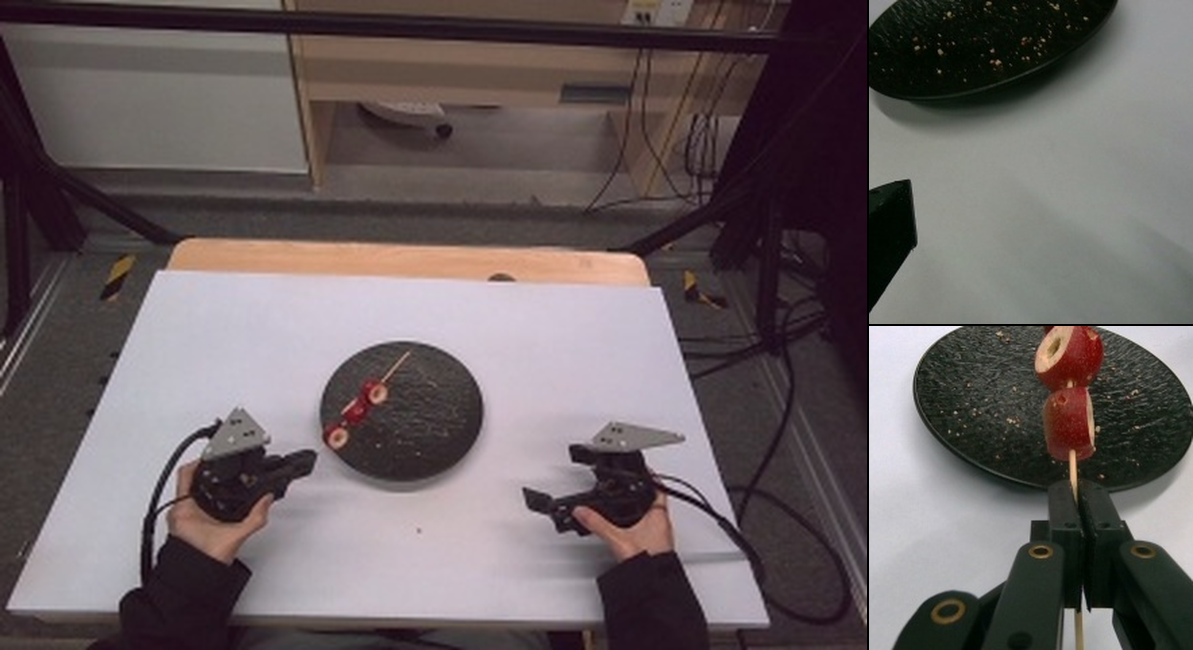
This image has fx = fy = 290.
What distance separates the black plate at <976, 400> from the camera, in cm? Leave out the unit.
21.5
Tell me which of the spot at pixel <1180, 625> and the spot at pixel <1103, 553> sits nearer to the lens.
spot at pixel <1180, 625>
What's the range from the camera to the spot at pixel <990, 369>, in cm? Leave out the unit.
24.0
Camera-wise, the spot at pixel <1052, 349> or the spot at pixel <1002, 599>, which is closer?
spot at pixel <1002, 599>
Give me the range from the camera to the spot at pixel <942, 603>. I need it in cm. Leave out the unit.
5.8
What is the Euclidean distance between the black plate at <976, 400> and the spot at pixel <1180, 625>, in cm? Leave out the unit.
20.0
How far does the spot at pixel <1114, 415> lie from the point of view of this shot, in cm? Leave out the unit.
22.5
